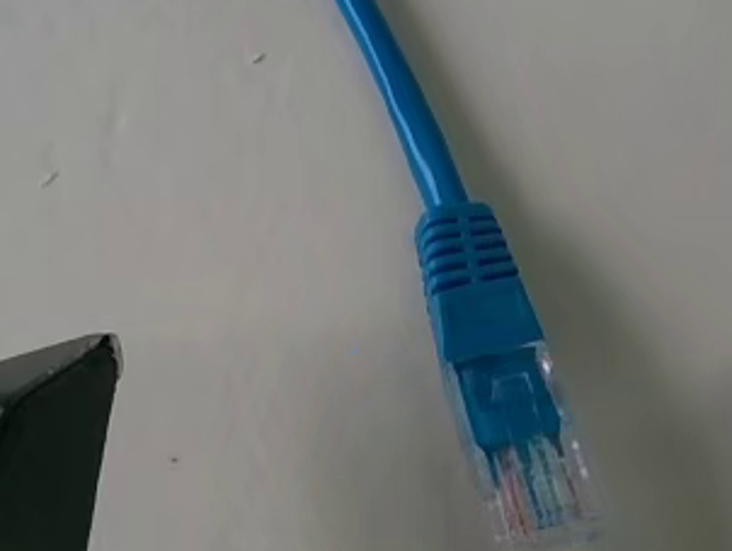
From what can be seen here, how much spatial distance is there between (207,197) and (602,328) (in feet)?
0.181

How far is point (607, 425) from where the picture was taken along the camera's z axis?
4.22 inches

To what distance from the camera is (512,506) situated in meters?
0.102

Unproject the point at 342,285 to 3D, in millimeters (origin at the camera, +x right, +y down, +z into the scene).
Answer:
(-3, 1, 122)

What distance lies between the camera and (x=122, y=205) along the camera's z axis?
0.133 metres

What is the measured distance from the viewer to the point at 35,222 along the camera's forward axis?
0.440ft

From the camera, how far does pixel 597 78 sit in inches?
4.96

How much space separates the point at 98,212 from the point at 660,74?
78 millimetres

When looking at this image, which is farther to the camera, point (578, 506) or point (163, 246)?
point (163, 246)

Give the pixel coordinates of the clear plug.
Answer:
(536, 491)

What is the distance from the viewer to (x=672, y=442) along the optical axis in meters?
0.105

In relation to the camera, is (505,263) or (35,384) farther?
(505,263)

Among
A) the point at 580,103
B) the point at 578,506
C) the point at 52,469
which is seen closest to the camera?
the point at 52,469

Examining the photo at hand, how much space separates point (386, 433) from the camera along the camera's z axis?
4.46 inches

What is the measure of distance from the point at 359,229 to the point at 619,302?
0.034 meters

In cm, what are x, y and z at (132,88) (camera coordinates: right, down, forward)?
(-3.4, -2.7, 14.0)

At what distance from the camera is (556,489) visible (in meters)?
0.101

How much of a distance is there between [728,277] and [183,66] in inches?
3.15

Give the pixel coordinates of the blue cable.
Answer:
(481, 316)
